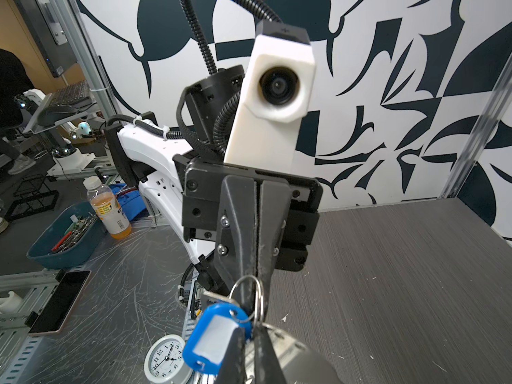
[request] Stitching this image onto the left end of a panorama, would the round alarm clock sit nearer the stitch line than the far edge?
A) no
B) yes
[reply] A)
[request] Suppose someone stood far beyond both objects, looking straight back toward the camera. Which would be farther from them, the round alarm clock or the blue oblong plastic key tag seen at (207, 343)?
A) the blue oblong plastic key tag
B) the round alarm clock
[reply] A)
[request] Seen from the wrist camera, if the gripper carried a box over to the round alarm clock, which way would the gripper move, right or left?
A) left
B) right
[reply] A)
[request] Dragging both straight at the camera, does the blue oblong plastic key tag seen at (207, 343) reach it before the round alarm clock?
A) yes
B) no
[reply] A)
